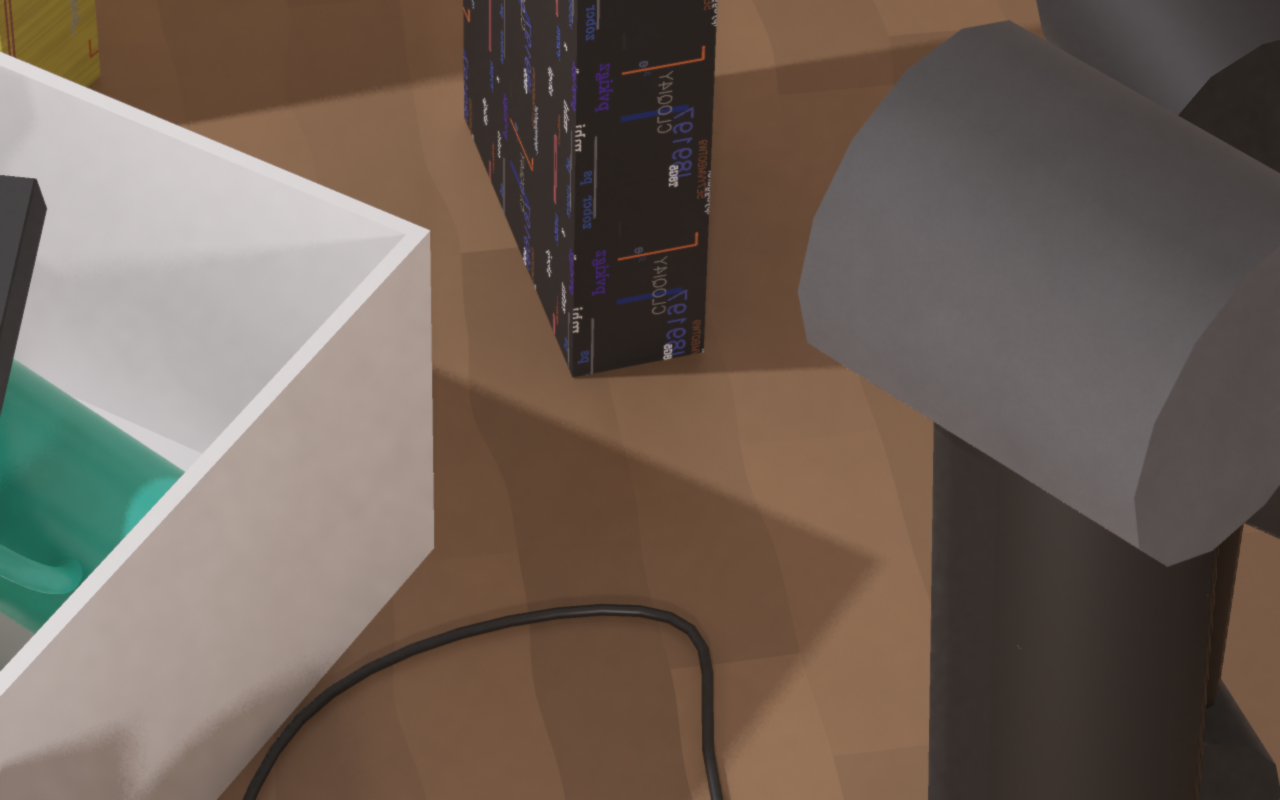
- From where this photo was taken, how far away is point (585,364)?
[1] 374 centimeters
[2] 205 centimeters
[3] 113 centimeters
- 2
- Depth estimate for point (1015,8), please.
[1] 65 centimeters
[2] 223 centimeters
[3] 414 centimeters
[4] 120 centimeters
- 2
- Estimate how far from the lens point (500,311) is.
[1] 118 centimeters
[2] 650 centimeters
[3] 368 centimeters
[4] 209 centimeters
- 4
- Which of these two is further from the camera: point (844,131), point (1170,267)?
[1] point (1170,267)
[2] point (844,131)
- 2
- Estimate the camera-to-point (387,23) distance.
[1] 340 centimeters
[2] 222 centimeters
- 2
